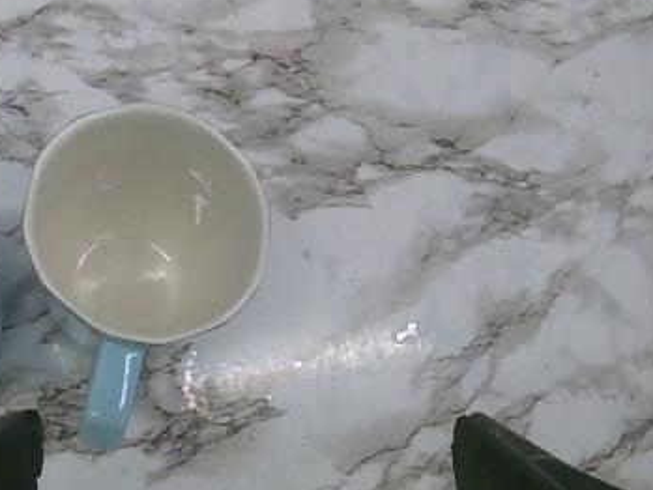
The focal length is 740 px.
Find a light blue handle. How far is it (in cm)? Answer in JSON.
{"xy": [113, 393], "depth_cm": 24.6}
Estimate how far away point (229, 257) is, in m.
0.270
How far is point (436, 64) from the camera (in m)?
0.418
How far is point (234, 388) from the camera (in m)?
0.361
